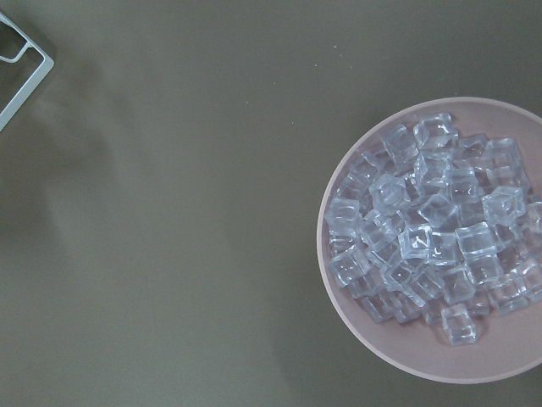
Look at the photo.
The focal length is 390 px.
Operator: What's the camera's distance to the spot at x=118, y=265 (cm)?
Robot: 39.4 cm.
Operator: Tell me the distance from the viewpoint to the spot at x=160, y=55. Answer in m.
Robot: 0.389 m.
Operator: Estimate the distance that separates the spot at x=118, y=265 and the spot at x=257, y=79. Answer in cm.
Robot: 22.9 cm.
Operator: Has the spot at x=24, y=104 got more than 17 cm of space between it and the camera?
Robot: Yes.
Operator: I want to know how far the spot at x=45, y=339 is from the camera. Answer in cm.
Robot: 40.0 cm.
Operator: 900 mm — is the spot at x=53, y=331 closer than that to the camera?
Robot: Yes.
